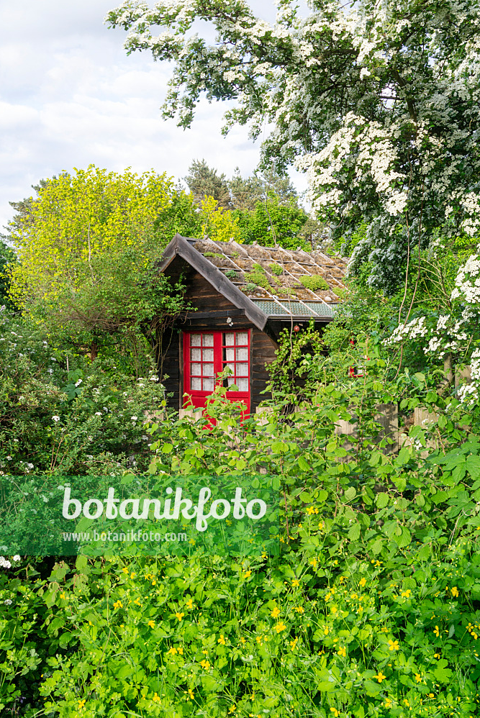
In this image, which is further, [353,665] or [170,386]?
[170,386]

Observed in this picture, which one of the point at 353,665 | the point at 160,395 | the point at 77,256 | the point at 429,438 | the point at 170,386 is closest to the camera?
the point at 353,665

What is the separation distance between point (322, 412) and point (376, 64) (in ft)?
11.3

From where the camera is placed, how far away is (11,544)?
2695 mm

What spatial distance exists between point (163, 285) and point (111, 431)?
6.67 m

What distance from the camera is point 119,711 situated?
2.14 meters

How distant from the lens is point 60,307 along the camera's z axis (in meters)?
10.1

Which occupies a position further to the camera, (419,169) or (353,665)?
(419,169)

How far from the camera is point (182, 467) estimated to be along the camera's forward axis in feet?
9.31

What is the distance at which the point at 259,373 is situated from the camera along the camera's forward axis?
9056 mm

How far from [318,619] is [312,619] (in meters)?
0.03

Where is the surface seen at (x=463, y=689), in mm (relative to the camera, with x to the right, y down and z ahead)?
(848, 1257, 2069)

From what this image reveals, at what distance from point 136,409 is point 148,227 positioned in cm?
1206

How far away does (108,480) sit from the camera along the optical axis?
3.18 m

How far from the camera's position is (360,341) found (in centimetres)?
581

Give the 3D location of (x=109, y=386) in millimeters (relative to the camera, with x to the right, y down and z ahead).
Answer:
(-1047, 223, 4366)

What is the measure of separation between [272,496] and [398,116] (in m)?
4.43

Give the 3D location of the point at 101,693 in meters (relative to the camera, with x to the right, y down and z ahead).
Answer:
(-0.54, 1.31, 2.12)

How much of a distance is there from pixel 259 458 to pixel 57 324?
772 centimetres

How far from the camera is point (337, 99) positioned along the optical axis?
18.8 ft

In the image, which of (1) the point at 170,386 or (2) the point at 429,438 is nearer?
(2) the point at 429,438

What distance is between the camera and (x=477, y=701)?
2.16m

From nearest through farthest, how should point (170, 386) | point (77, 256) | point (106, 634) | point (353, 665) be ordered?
point (353, 665) < point (106, 634) < point (170, 386) < point (77, 256)
